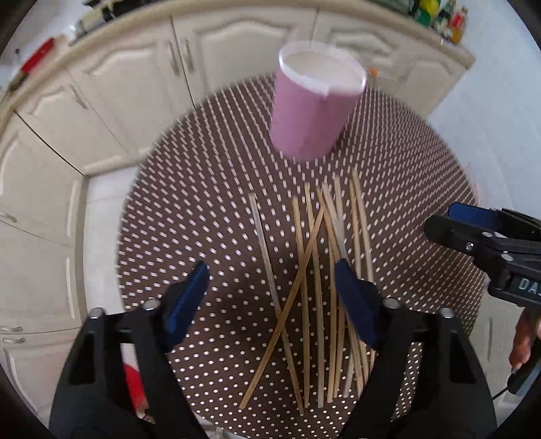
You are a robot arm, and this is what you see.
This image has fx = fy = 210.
Operator: Does pixel column 268, row 76 appear deeper in the image than pixel column 248, row 179?
Robot: yes
Operator: How long would a straight line from pixel column 248, row 179 to pixel column 268, row 76 be?
Robot: 0.201 meters
Operator: Tell me the distance from the camera to pixel column 369, row 248.
Robot: 0.211 meters
